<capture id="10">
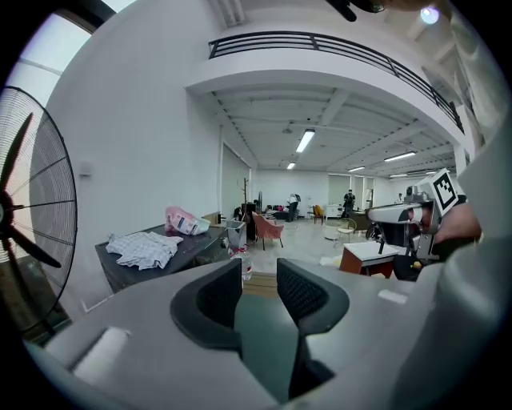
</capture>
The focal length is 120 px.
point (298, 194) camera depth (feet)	16.2
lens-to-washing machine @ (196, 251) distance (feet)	1.4
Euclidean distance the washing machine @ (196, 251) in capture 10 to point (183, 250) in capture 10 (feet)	0.2
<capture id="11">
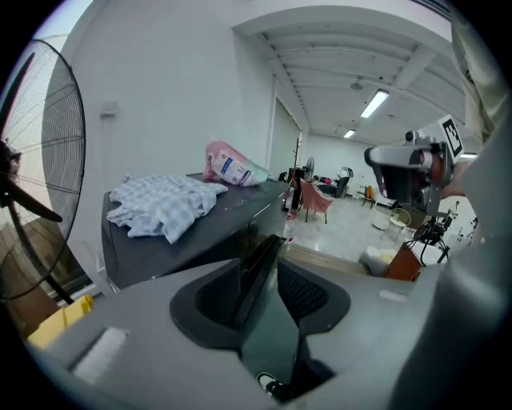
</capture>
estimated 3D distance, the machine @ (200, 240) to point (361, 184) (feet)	19.8
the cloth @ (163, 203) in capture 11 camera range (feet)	0.5
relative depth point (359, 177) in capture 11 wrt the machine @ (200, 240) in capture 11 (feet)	13.0
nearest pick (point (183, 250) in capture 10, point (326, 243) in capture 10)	point (183, 250) in capture 10
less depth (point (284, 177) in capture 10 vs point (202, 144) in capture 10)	point (202, 144) in capture 10
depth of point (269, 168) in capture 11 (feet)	8.5
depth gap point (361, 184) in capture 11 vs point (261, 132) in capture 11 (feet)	8.5
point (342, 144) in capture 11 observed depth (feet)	13.5
